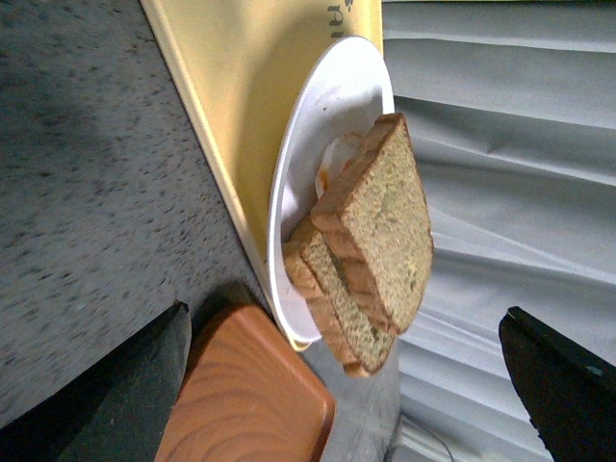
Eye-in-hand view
How far ahead of the fingertips is the thin white plate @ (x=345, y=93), measured along the gripper's pointing direction in centimeters?
20.5
With respect to the gripper, is the thin white plate located on the left or on the right?
right
Report the thin white plate's offset above or below the gripper's aim line in the gripper's frame. Answer in centimeters. Count up as positive.
2.2
